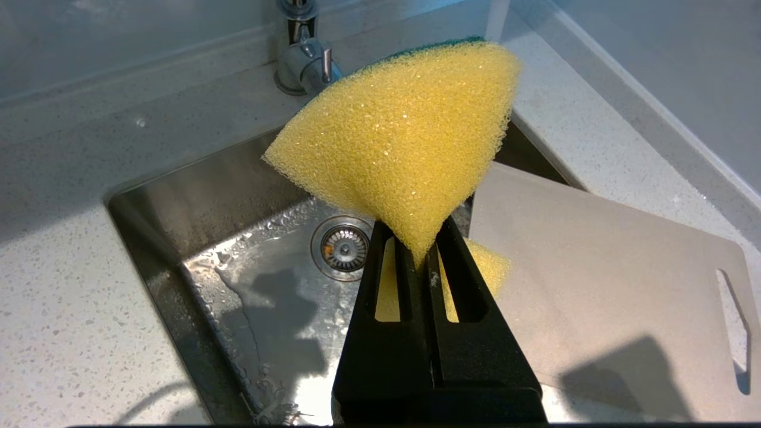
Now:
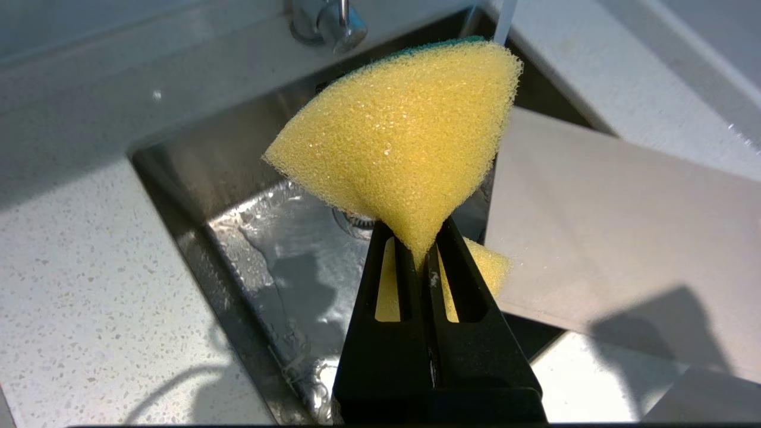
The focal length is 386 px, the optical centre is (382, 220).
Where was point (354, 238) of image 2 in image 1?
[332, 279]
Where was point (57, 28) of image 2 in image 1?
[39, 75]
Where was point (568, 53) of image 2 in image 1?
[539, 109]
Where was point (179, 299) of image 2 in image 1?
[150, 353]
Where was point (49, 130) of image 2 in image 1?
[23, 174]
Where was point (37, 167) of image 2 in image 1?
[6, 213]
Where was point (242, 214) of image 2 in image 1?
[219, 254]
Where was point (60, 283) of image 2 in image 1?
[23, 336]
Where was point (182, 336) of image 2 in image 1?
[151, 392]
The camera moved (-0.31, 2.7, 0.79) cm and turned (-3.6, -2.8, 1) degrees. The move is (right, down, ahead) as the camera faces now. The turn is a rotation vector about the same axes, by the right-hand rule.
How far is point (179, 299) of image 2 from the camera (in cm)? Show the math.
In image 1: (150, 353)
Lens distortion: small
Corrected for the turn = (150, 353) rotated by (3.6, 2.8, -1) degrees = (181, 327)
Parallax in y = 327 - 299 = 28 px
Pixels from centre = 327 - 220 = 107 px
Depth = (focal length * move down - pixels from centre * move ahead) / parallax = (386 * 2.7 - 107 * 0.79) / 28 = (1042.2 - 84.53) / 28 = 957.67 / 28 = 34.2 cm
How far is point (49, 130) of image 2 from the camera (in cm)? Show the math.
In image 1: (23, 174)
Lens distortion: too large to triangulate
Depth ≈ 37.8 cm
